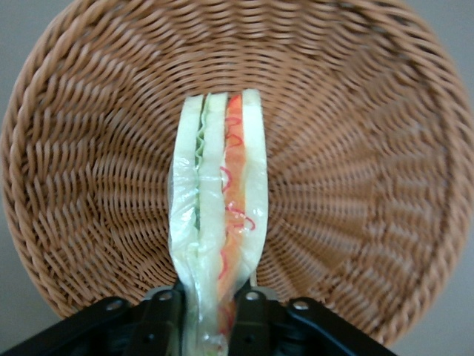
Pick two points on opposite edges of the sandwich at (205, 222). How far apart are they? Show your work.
Real span ≈ 4.7 cm
Opposite edges: (169, 222), (266, 222)
Apparent span = 266 - 169 = 97 px
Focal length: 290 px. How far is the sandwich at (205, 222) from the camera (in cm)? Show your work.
Depth = focal length * real span / apparent span = 290 * 4.7 / 97 = 14.1 cm
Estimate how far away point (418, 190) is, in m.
0.192
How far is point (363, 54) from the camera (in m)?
0.173
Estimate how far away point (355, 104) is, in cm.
20.1
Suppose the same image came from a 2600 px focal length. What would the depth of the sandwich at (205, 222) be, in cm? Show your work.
Depth = focal length * real span / apparent span = 2600 * 4.7 / 97 = 126.0 cm
